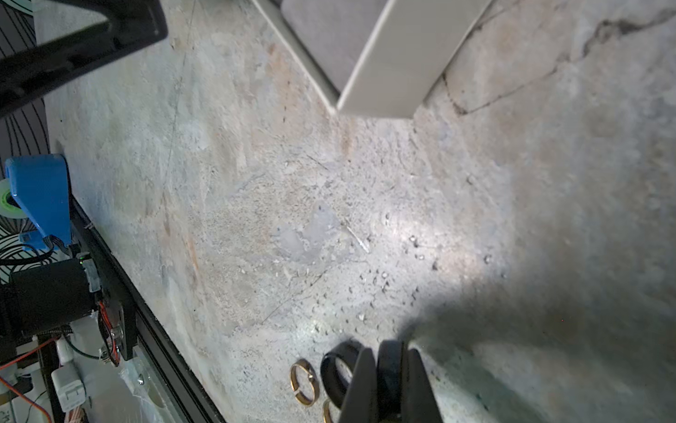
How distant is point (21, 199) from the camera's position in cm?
43.0

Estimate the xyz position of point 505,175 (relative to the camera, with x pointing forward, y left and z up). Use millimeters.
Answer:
(76, -44, 9)

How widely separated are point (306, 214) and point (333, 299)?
0.034m

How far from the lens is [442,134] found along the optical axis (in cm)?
8.7

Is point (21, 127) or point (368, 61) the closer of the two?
point (368, 61)

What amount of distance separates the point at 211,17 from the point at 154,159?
12.0cm

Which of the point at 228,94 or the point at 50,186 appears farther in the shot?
the point at 50,186

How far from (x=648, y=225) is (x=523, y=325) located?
38 millimetres

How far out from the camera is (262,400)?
0.190 meters

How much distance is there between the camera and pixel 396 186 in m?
0.101

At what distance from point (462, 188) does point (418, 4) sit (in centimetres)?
4.6

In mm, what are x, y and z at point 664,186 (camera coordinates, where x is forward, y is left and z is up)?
(55, -67, 5)

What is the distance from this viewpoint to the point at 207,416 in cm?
25.3

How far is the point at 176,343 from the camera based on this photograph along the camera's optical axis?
0.275 meters

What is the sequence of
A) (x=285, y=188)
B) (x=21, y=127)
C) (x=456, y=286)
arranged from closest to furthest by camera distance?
(x=456, y=286) < (x=285, y=188) < (x=21, y=127)

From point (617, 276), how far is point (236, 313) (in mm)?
183

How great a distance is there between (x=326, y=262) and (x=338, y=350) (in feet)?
0.109

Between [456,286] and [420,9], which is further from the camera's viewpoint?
[456,286]

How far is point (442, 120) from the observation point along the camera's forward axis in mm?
86

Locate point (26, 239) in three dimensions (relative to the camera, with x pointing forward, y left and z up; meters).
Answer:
(0.459, 0.384, -0.030)

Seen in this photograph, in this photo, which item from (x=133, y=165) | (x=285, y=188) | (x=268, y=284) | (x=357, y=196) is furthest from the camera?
(x=133, y=165)

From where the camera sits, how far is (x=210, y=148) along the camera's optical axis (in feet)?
0.604

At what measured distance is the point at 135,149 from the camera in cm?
27.2
